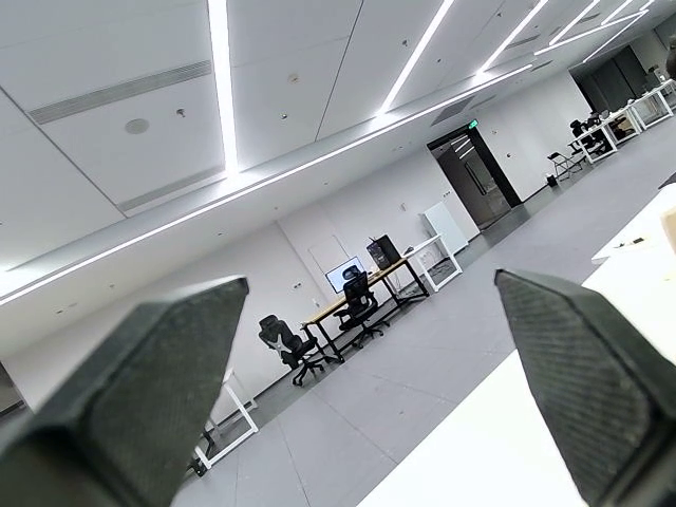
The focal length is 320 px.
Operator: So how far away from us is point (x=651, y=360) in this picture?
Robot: Looks like 5.1 centimeters.
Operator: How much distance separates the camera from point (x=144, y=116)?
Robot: 202.8 centimeters from the camera.
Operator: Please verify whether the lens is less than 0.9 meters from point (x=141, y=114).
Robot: No
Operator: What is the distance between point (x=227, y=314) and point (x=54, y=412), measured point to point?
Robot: Best guess: 3.9 centimeters.
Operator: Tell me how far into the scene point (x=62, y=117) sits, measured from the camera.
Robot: 175.1 centimeters or so.
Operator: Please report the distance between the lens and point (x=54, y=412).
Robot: Approximately 4.4 centimeters.
